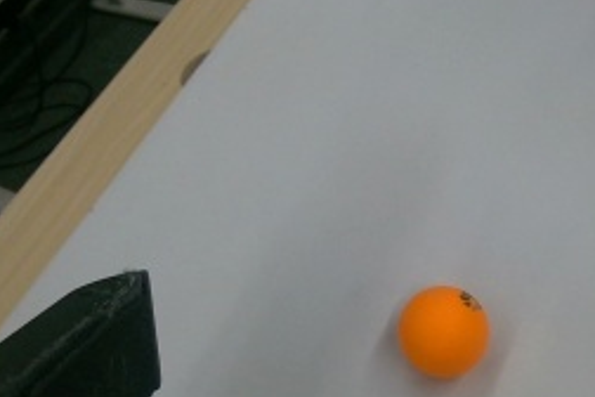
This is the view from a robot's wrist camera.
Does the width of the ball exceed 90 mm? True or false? false
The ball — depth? 216 mm
